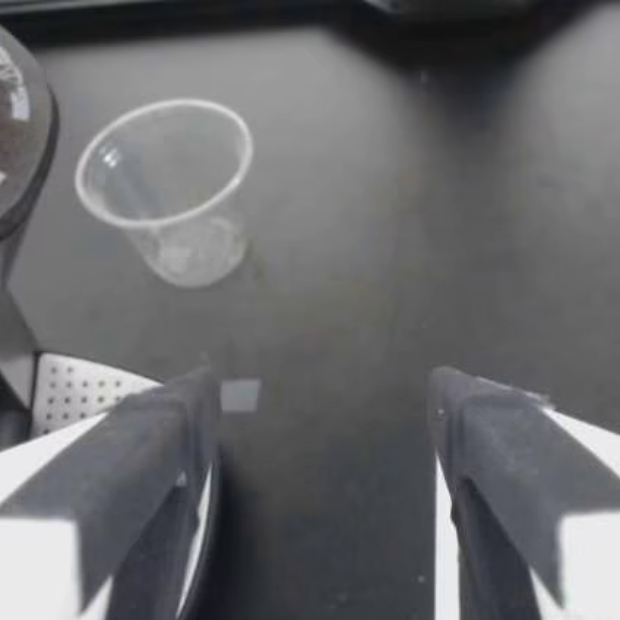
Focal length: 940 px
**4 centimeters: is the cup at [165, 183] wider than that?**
Yes

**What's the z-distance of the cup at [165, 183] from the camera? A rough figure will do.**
About 53 centimeters

